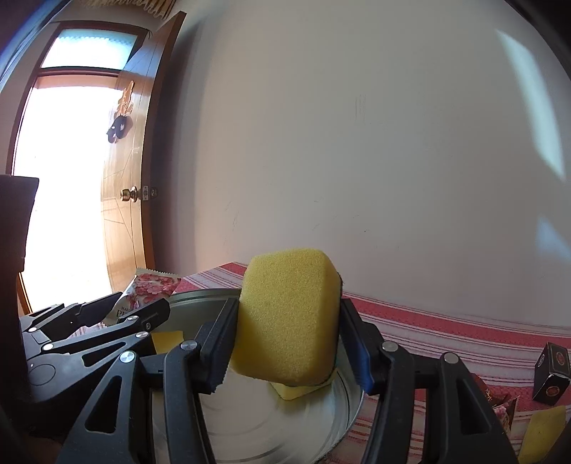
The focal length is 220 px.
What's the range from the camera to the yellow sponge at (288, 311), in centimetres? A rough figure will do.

10 cm

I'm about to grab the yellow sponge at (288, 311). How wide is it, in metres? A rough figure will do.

0.05 m

